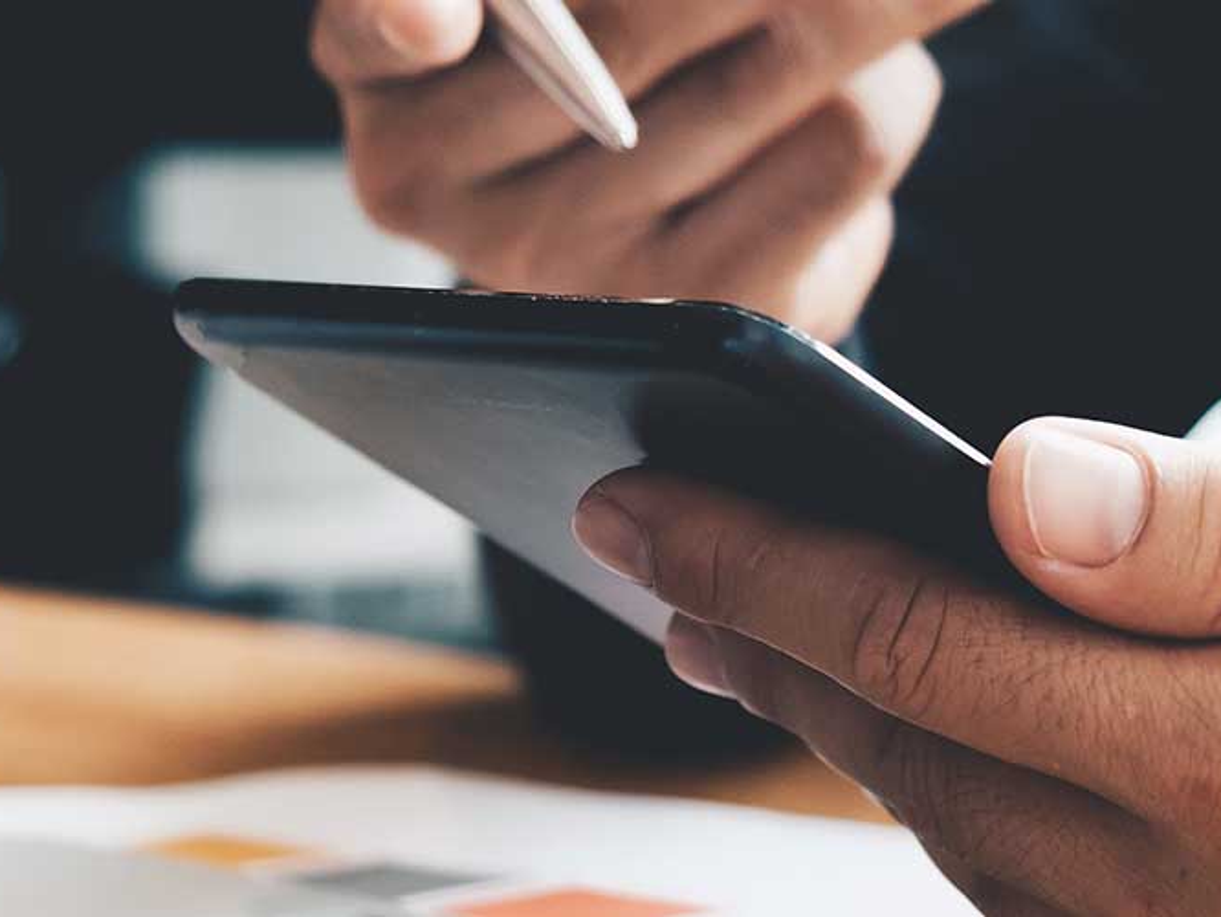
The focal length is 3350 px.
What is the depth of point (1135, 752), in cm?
67.8
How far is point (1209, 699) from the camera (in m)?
0.678
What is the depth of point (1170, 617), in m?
0.676
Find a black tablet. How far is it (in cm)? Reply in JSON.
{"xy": [591, 411], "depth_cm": 65.9}
